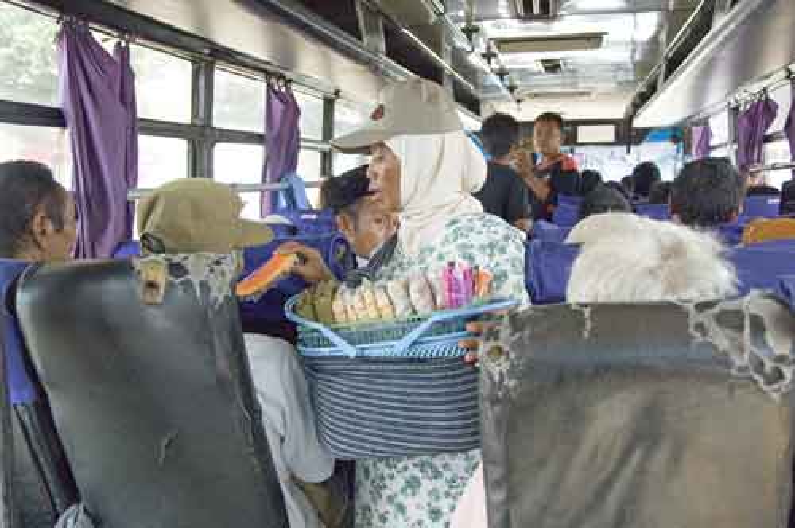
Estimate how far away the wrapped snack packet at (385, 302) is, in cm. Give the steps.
Edge pixels: (377, 285), (389, 320)
Physical span: about 4.9 cm
Apparent span = sqrt((389 - 377)^2 + (320 - 285)^2) = 37 px
Focal length: about 780 px
Distance = focal length * physical span / apparent span = 780 * 4.9 / 37 = 103.3 cm
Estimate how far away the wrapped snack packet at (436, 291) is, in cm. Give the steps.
Edge pixels: (434, 267), (437, 310)
Physical span: about 5.6 cm
Apparent span = sqrt((437 - 434)^2 + (310 - 267)^2) = 43 px
Distance = focal length * physical span / apparent span = 780 * 5.6 / 43 = 101.6 cm
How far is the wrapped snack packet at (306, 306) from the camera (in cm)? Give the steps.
Edge pixels: (308, 288), (312, 320)
Physical span: about 4.7 cm
Apparent span = sqrt((312 - 308)^2 + (320 - 288)^2) = 32 px
Distance = focal length * physical span / apparent span = 780 * 4.7 / 32 = 114.6 cm
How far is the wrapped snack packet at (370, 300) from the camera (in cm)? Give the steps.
Edge pixels: (365, 280), (371, 320)
Physical span: about 5.5 cm
Apparent span = sqrt((371 - 365)^2 + (320 - 280)^2) = 40 px
Distance = focal length * physical span / apparent span = 780 * 5.5 / 40 = 107.2 cm
